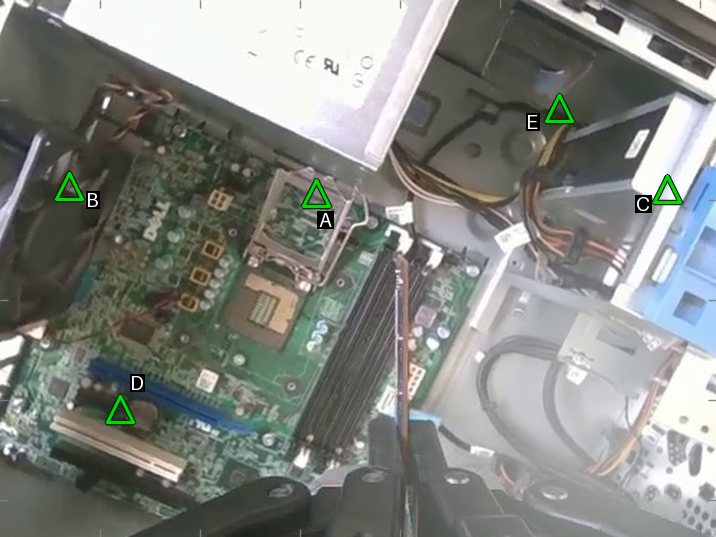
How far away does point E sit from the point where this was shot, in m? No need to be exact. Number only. 0.34
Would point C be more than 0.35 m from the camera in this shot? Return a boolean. false
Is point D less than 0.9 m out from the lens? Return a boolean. true
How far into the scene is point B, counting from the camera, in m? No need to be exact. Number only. 0.25
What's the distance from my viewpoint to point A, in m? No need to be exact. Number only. 0.34
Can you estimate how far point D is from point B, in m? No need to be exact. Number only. 0.17
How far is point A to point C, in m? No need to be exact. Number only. 0.19
